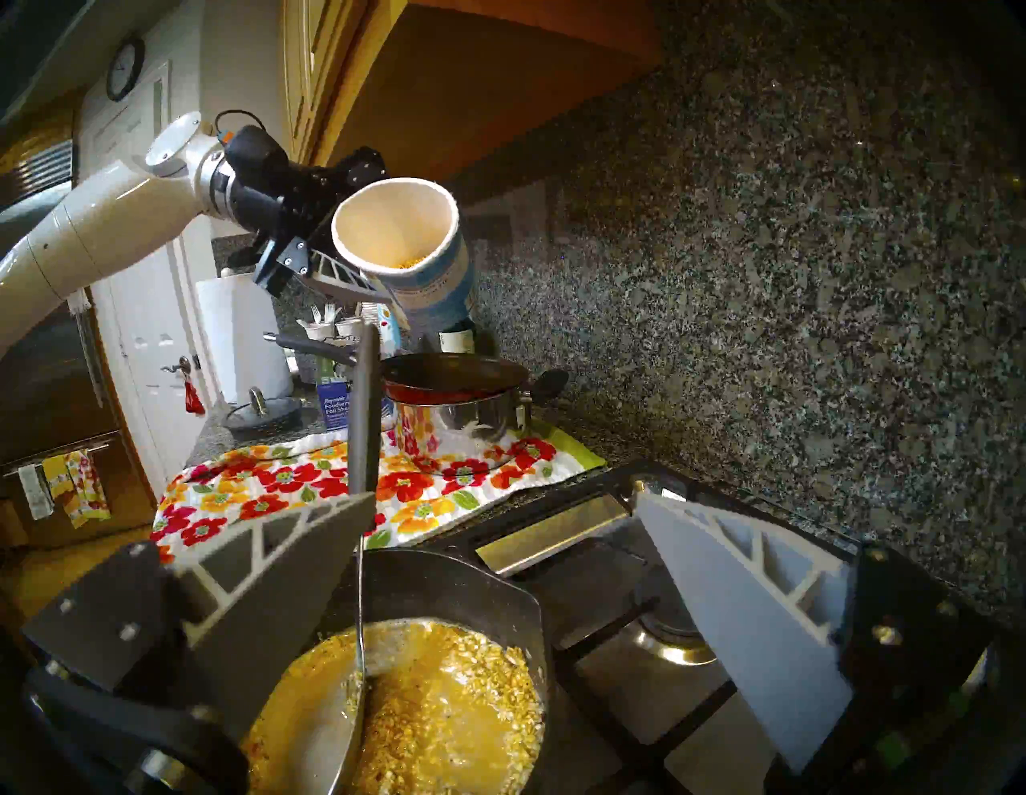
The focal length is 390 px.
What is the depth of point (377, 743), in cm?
13.8
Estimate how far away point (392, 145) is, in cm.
59.4
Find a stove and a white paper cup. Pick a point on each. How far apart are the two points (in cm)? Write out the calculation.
Stove: pixel (646, 716), depth ~ 18.8 cm
White paper cup: pixel (400, 219), depth ~ 27.7 cm
Difference in the image plane ~ 34.3 cm
Depth difference = 27.7 - 18.8 = 8.9 cm
Distance = sqrt(difference in the image plane**2 + depth difference**2) = sqrt(34.3**2 + 8.9**2) = 35.4 cm
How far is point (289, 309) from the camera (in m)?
1.381
